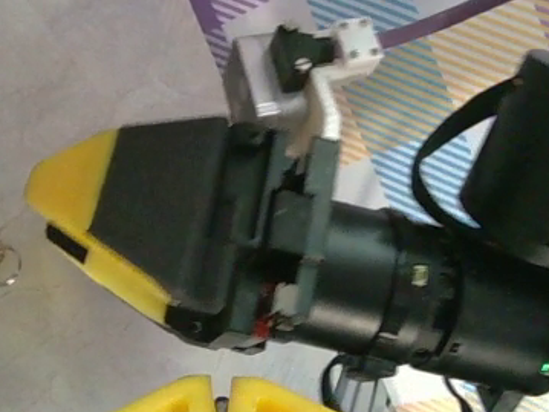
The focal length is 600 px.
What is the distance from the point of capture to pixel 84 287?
280 millimetres

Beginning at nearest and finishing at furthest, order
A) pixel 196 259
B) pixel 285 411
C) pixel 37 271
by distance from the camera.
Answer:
pixel 285 411, pixel 196 259, pixel 37 271

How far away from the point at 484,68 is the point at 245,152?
415 mm

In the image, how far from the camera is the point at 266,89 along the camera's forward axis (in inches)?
9.39

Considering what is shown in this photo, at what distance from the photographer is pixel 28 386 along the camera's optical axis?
0.23 m

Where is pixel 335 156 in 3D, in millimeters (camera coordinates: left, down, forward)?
(-19, -16, 197)

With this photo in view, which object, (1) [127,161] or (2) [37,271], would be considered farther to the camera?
(2) [37,271]

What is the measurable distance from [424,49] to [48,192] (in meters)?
0.44

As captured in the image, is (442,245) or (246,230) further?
(442,245)

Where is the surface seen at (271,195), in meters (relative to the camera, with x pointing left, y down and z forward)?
(0.001, -0.003, 0.191)

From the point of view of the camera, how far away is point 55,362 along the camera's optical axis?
9.81 inches

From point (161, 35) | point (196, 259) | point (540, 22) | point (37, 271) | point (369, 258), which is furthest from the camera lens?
point (540, 22)

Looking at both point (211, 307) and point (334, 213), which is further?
point (334, 213)

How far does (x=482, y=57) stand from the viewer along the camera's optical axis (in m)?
0.54

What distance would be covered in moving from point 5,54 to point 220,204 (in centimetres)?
16.1

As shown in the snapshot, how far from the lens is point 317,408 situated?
81 millimetres

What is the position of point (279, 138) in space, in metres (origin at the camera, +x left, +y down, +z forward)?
(-0.001, -0.022, 0.196)

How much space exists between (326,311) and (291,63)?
0.10 m

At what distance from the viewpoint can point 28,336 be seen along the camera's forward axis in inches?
9.45

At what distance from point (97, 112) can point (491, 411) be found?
24.4 centimetres

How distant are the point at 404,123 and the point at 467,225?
1.209ft

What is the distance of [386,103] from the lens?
578 millimetres

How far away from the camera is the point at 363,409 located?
0.58 m
